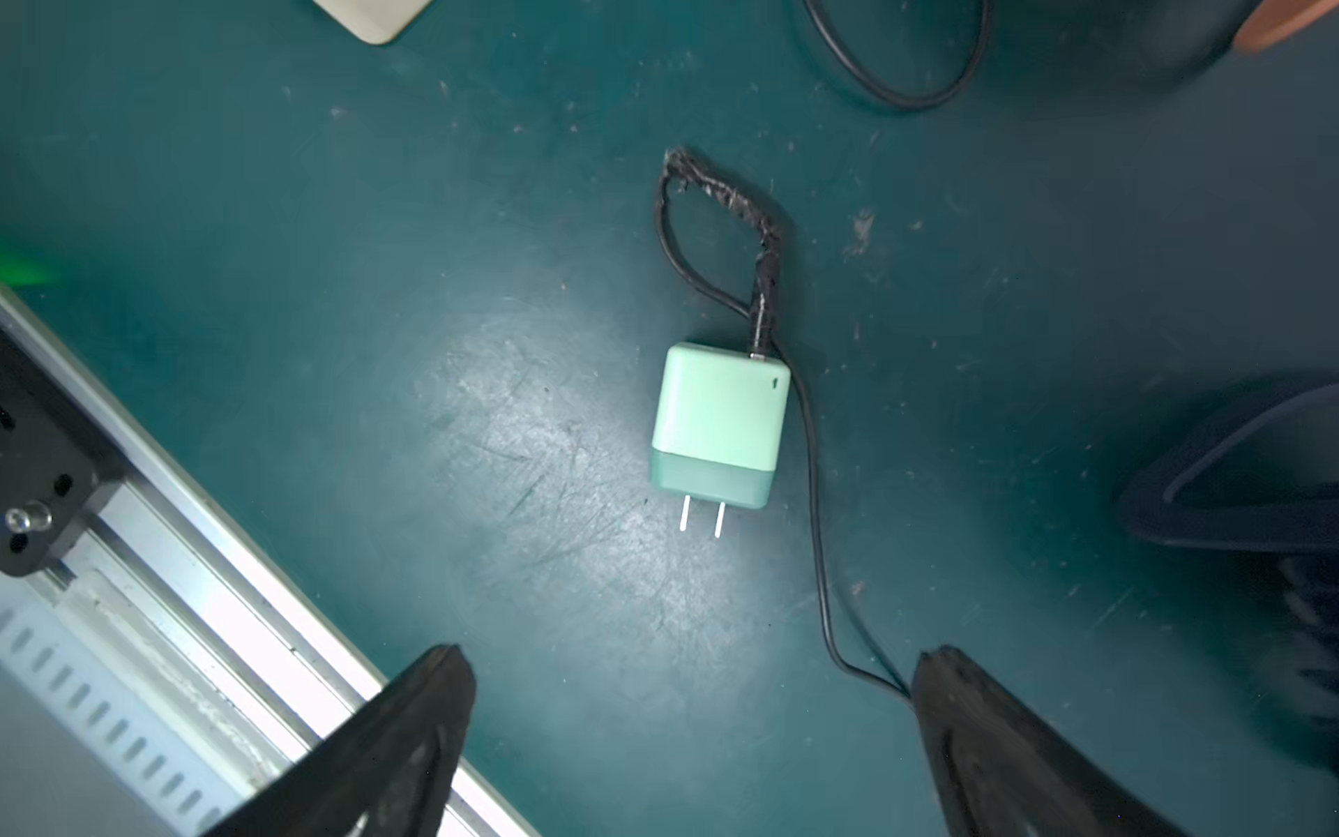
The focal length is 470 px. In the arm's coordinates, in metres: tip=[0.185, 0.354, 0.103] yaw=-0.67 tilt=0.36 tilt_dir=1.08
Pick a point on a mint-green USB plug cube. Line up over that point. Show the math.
Mint-green USB plug cube: at (722, 390)
Going straight down, the gripper lands at: (710, 523)
Gap right in the image ≈ 0.004 m
Gap up in the image ≈ 0.050 m
Image right, in the arm's axes = (cos(yaw), sin(yaw)) = (cos(-0.67), sin(-0.67)) = (0.784, -0.621)
Image up, in the arm's axes = (-sin(yaw), cos(yaw)) = (0.621, 0.784)
Move = gap right * image right + gap up * image up = 0.004 * (0.784, -0.621) + 0.050 * (0.621, 0.784) = (0.034, 0.037) m
Target = tip + move = (0.185, 0.354) + (0.034, 0.037) = (0.219, 0.391) m
Length of the move = sqrt(0.034^2 + 0.037^2) = 0.050 m
Already lined up (within 0.02 m)? 0.050 >= 0.02, so no
